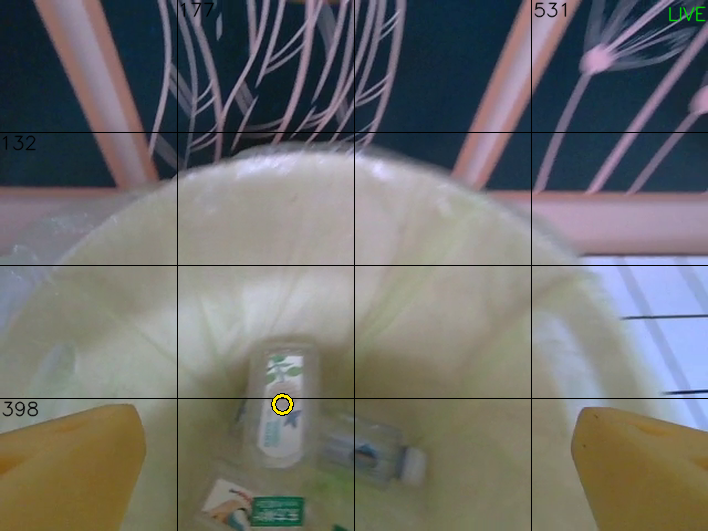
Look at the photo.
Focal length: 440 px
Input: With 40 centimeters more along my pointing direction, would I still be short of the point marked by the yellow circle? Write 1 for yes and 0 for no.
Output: 0
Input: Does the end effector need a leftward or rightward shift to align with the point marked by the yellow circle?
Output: left
